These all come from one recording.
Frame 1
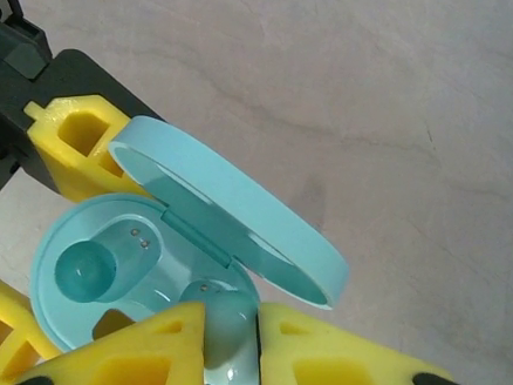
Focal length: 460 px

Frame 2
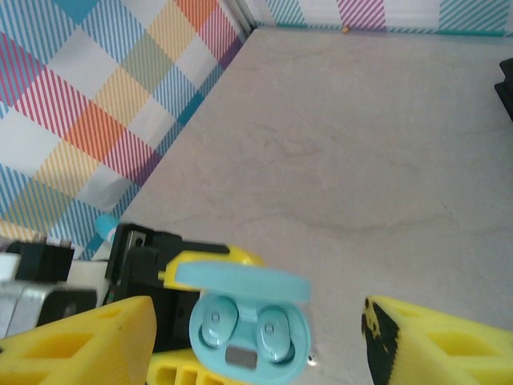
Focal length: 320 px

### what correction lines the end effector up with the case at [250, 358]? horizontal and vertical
0.3cm left, 5.7cm down

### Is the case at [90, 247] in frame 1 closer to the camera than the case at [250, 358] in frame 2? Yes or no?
yes

